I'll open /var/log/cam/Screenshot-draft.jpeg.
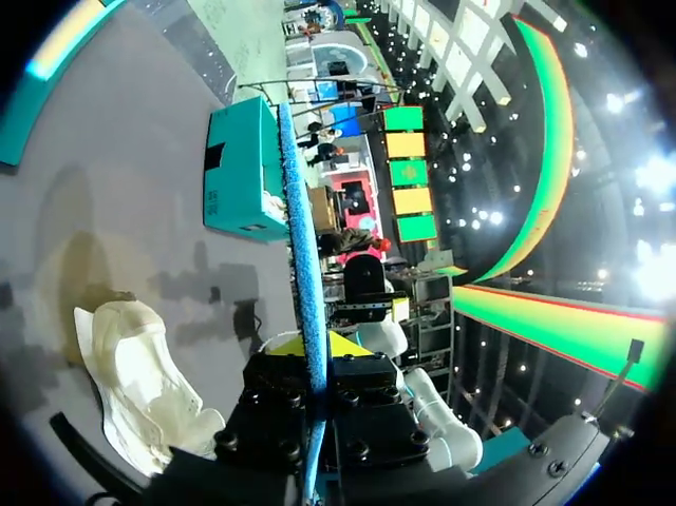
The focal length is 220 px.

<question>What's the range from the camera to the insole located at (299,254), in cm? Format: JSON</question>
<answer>{"estimate_cm": 7}</answer>
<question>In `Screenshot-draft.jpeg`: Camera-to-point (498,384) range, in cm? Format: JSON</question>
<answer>{"estimate_cm": 388}</answer>
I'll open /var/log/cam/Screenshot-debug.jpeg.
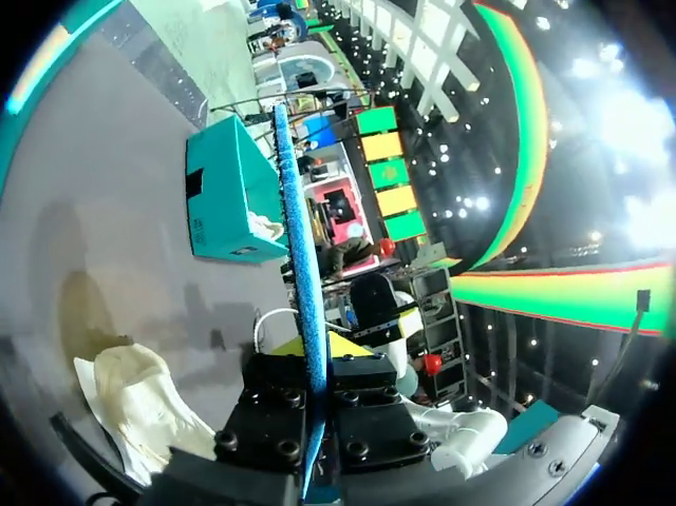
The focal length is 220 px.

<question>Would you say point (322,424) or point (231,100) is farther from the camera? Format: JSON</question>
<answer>{"estimate": "point (231,100)"}</answer>
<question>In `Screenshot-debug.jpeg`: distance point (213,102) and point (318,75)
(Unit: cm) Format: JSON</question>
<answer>{"estimate_cm": 393}</answer>
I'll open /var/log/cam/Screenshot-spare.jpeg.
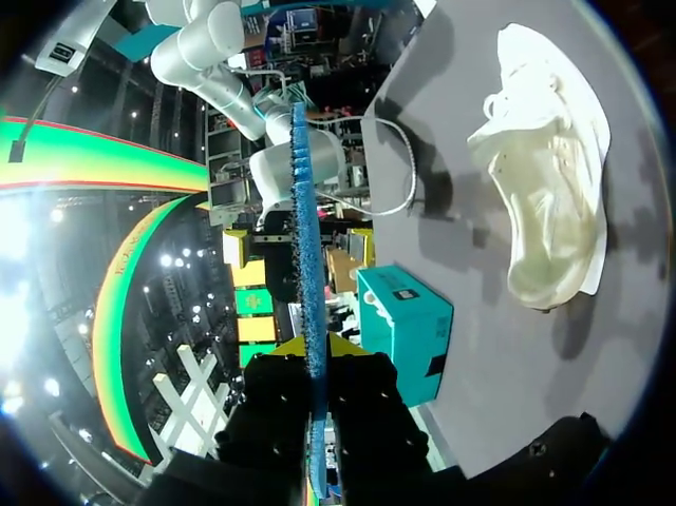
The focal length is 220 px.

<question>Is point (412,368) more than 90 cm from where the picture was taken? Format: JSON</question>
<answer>{"estimate": false}</answer>
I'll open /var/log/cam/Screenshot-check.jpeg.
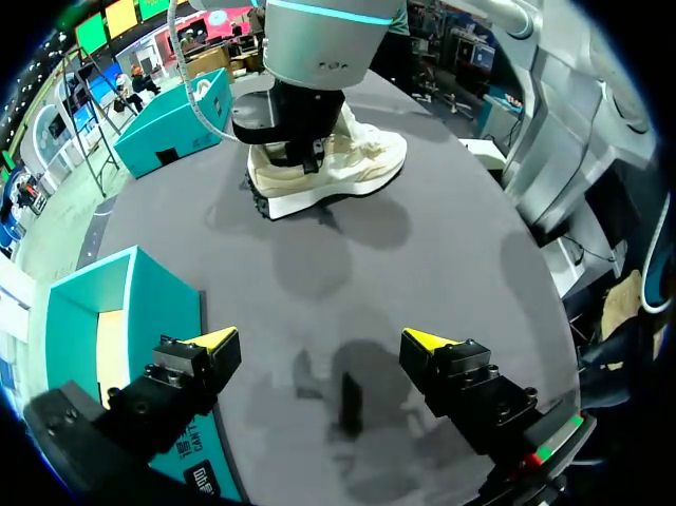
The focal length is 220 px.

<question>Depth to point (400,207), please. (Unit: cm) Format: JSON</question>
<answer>{"estimate_cm": 35}</answer>
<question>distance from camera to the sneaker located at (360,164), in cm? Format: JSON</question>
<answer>{"estimate_cm": 33}</answer>
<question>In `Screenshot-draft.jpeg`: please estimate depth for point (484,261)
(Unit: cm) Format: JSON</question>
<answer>{"estimate_cm": 484}</answer>
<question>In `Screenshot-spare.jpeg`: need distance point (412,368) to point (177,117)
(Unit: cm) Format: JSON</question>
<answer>{"estimate_cm": 703}</answer>
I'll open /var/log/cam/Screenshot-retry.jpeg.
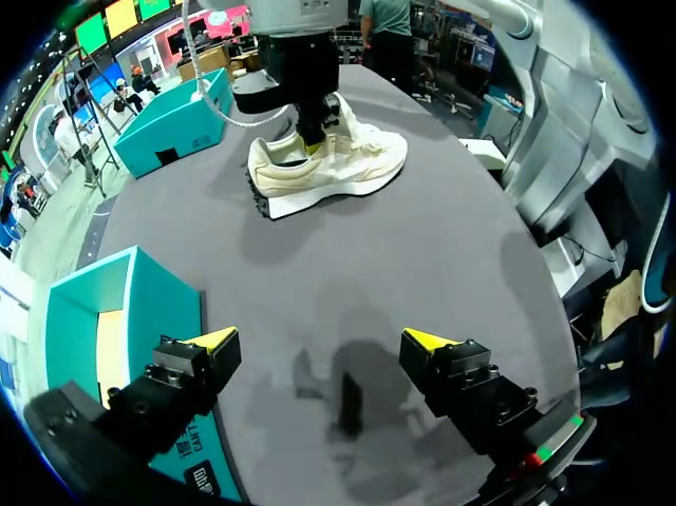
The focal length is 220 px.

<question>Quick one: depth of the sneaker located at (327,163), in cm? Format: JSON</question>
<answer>{"estimate_cm": 30}</answer>
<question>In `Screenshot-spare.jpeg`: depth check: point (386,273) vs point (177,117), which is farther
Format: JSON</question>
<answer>{"estimate": "point (177,117)"}</answer>
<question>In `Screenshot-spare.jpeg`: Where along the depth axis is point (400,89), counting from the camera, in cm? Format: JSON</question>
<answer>{"estimate_cm": 46}</answer>
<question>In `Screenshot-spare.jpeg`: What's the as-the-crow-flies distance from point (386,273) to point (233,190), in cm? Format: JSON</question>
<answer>{"estimate_cm": 205}</answer>
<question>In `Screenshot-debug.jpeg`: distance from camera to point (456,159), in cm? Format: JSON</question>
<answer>{"estimate_cm": 527}</answer>
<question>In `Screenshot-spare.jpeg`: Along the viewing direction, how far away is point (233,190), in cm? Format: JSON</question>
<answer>{"estimate_cm": 217}</answer>
